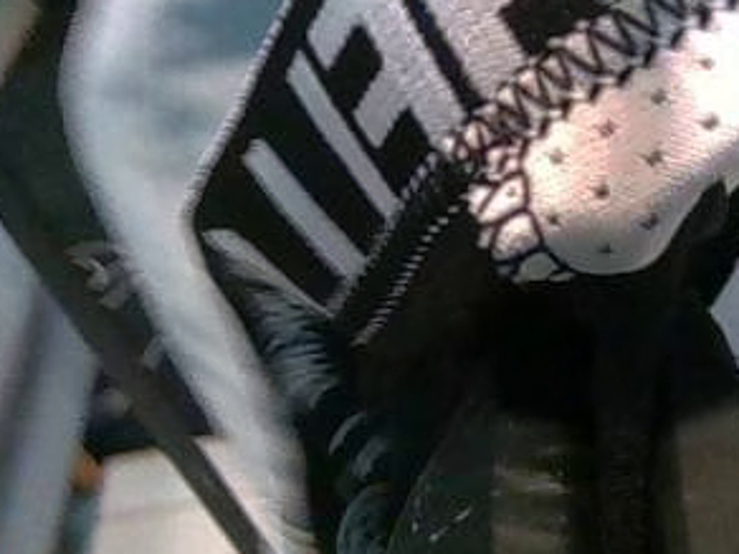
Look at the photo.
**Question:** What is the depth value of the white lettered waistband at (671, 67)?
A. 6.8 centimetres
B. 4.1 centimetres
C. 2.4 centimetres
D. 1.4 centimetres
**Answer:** A

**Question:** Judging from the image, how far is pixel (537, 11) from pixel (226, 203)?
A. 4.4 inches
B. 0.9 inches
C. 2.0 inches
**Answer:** C

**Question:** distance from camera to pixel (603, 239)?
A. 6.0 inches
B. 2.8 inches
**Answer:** B

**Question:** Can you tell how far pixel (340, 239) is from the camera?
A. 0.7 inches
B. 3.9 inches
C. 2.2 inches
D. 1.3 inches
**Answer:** B

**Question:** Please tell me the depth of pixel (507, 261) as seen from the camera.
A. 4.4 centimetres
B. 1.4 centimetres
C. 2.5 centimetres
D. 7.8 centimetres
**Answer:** D

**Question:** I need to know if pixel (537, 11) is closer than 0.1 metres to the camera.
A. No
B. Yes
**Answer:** B

